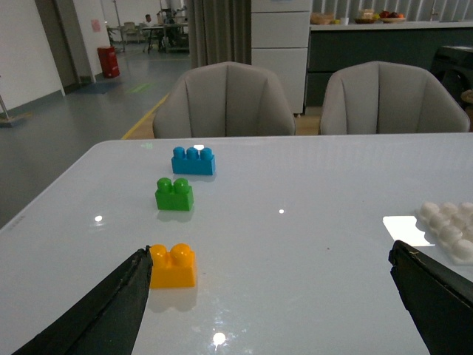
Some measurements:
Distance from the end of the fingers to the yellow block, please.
12.2 inches
